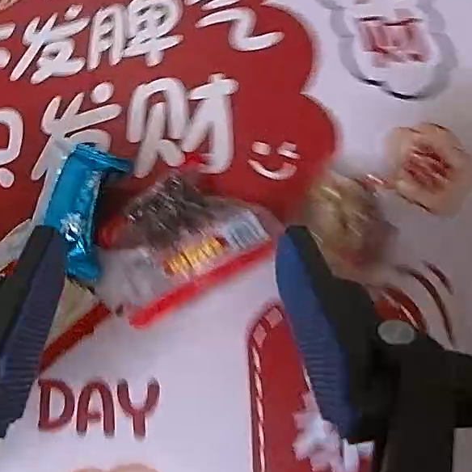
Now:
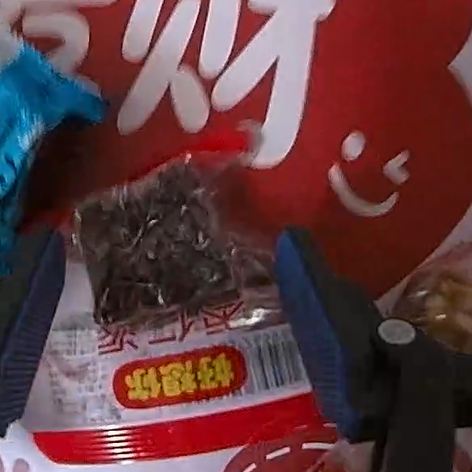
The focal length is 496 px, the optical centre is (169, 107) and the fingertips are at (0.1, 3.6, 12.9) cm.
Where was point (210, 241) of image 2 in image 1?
[195, 199]
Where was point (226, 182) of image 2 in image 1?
[198, 180]
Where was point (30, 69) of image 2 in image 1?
[84, 154]
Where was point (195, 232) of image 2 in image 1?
[187, 198]
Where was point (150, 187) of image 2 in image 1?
[159, 188]
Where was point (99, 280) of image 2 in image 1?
[145, 238]
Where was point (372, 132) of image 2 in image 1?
[269, 139]
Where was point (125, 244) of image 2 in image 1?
[154, 216]
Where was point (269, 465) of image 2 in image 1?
[271, 323]
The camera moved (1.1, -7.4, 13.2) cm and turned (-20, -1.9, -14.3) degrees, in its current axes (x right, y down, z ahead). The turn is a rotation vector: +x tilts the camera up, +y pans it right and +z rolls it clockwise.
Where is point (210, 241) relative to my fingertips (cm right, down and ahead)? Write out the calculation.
In image 1: (195, 199)
Lens distortion: small
Without the rotation = (195, 199) rotated by (20, 1.9, 14.3) degrees = (210, 32)
Disparity in y = 32 - 241 = -209 px
Pixels from centre = 32 - 107 = -75 px
Depth = (focal length · move down - pixels from centre · move ahead) / disparity = (496 · (-7.4) - (-75) · 13.2) / (-209) = (-3670.4 - (-990)) / (-209) = -2680.4 / (-209) = 12.8 cm
Right of the camera = (x - centre x) · depth / focal length = (210 - 169) · 12.8 / 496 = 1.1 cm
Down from the camera = (y - centre y) · depth / focal length = (241 - 107) · 12.8 / 496 = 3.5 cm
Offset = (right, down, depth) - fingertips = (1.1, 3.5, 12.8) - (0.1, 3.6, 12.9) = (1.0, -0.1, -0.1) cm
If I closed now, would that point be between the fingertips? yes
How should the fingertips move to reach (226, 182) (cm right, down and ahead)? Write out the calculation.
In image 1: (198, 180)
Lens distortion: small
Without the rotation = (198, 180) rotated by (20, 1.9, 14.3) degrees = (218, 14)
Disparity in y = 14 - 182 = -168 px
Pixels from centre = 14 - 107 = -93 px
Depth = (focal length · move down - pixels from centre · move ahead) / disparity = (496 · (-7.4) - (-93) · 13.2) / (-168) = (-3670.4 - (-1227.6)) / (-168) = -2442.8 / (-168) = 14.5 cm
Right of the camera = (x - centre x) · depth / focal length = (226 - 169) · 14.5 / 496 = 1.7 cm
Down from the camera = (y - centre y) · depth / focal length = (182 - 107) · 14.5 / 496 = 2.2 cm
Offset = (right, down, depth) - fingertips = (1.7, 2.2, 14.5) - (0.1, 3.6, 12.9) = (1.6, -1.4, 1.6) cm
If I closed now, would that point be between the fingertips? no
